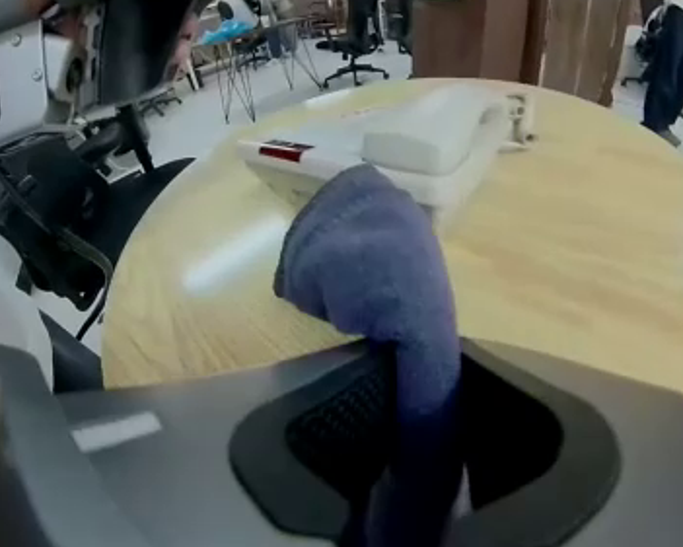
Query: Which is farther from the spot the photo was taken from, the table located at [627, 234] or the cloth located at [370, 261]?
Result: The table
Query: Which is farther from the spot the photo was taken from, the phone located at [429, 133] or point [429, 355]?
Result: The phone located at [429, 133]
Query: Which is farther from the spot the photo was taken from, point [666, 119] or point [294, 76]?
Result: Point [294, 76]
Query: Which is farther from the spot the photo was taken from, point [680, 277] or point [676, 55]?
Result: Point [676, 55]
